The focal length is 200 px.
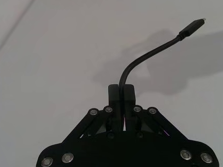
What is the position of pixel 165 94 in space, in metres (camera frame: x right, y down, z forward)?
(0.063, 0.013, 0.240)

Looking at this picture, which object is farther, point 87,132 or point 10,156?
point 10,156

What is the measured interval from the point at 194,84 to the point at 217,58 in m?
0.046

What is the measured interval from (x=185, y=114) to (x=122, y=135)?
0.429ft

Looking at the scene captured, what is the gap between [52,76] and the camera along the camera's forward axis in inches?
12.07

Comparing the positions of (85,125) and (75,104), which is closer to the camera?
(85,125)

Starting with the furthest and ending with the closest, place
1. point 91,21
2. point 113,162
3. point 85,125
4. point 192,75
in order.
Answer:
1. point 91,21
2. point 192,75
3. point 85,125
4. point 113,162

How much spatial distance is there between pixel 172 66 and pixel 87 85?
116 mm

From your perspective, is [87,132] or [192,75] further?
[192,75]

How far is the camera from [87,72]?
292mm

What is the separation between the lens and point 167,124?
14.2cm

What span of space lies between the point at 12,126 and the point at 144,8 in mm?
270

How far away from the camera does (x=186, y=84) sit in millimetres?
240

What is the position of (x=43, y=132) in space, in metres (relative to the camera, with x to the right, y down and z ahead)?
(-0.086, 0.062, 0.263)

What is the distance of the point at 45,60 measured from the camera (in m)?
0.328

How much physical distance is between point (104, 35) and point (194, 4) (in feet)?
0.485

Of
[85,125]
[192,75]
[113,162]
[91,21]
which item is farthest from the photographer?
[91,21]

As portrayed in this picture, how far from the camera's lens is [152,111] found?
0.151m

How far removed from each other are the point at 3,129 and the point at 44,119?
0.064m

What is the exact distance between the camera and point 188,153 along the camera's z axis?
0.105 metres

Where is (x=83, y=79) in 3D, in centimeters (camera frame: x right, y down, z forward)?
(-4.0, -0.5, 28.7)

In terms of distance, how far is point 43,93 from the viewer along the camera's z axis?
295mm

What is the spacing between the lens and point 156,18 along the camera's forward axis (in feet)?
1.018
